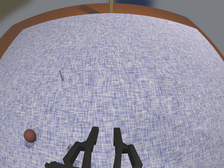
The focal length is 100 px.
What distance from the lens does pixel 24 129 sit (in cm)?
22.3

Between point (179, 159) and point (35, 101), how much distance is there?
19.03 inches

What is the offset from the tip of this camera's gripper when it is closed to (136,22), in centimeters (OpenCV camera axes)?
(16.8, -46.8, 40.6)

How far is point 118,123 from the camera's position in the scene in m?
0.261

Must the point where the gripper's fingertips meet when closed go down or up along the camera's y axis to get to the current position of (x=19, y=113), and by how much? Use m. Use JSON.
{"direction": "down", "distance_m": 0.026}

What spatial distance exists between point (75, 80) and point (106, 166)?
10.72 inches

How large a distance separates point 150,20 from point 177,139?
73.4 cm

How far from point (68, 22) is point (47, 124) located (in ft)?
2.039

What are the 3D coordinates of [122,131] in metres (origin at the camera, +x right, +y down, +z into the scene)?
(0.029, 0.124, 0.249)

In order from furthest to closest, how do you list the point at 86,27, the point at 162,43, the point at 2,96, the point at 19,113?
the point at 86,27, the point at 162,43, the point at 2,96, the point at 19,113

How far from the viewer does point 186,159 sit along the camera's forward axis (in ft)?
0.638

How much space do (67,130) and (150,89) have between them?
0.905 ft

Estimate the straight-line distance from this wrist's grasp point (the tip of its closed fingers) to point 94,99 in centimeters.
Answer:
14.0

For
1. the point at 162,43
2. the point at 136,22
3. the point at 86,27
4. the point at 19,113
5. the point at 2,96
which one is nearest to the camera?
the point at 19,113

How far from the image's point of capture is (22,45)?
0.450m

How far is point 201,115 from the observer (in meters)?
0.268

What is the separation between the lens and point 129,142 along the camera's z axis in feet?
0.769

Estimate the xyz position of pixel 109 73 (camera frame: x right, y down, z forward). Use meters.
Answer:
(-0.009, -0.035, 0.345)

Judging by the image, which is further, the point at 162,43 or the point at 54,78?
the point at 162,43

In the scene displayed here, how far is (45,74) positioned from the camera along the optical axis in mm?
335

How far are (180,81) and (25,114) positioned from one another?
572mm

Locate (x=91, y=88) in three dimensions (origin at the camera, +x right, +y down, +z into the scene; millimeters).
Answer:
(-61, 15, 313)

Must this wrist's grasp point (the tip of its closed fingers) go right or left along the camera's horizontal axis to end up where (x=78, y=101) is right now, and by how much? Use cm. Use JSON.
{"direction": "left", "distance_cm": 8.8}

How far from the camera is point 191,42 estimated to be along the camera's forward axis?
523 mm

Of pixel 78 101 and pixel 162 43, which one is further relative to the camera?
pixel 162 43

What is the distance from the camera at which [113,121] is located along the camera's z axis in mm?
264

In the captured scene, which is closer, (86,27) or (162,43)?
(162,43)
